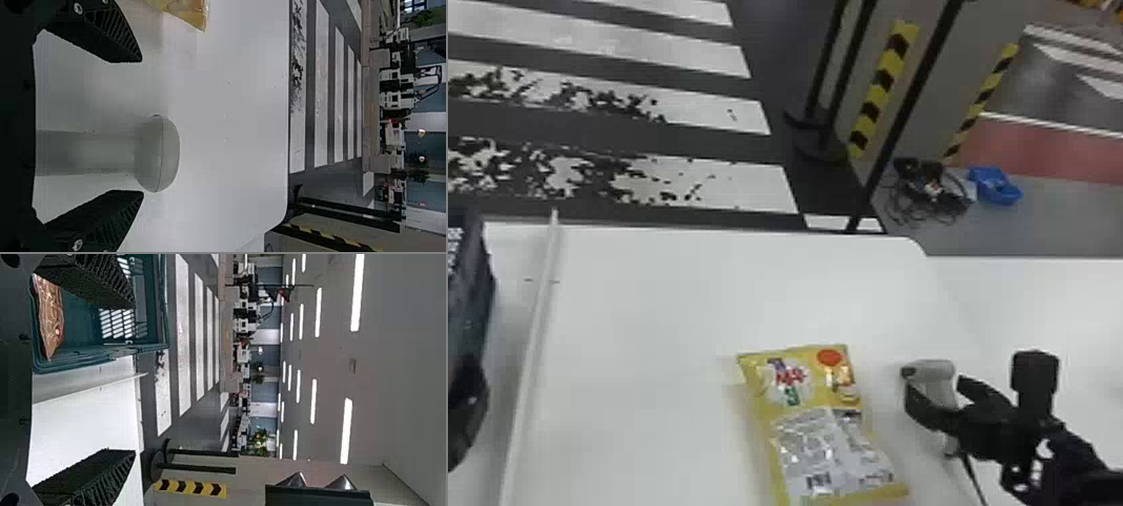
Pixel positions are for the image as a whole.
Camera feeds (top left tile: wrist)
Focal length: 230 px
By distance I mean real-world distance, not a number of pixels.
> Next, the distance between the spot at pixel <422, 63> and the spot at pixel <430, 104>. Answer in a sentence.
The actual distance between the spot at pixel <422, 63> and the spot at pixel <430, 104> is close to 239 cm.
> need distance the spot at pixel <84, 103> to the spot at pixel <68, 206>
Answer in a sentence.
The Euclidean distance from the spot at pixel <84, 103> to the spot at pixel <68, 206> measures 9 cm.
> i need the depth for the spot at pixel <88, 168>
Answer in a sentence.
The estimated depth of the spot at pixel <88, 168> from the camera is 19 cm.
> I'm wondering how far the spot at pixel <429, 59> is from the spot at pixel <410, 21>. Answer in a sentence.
The distance from the spot at pixel <410, 21> to the spot at pixel <429, 59> is 266 cm.
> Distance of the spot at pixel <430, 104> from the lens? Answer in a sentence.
The estimated depth of the spot at pixel <430, 104> from the camera is 1115 cm.
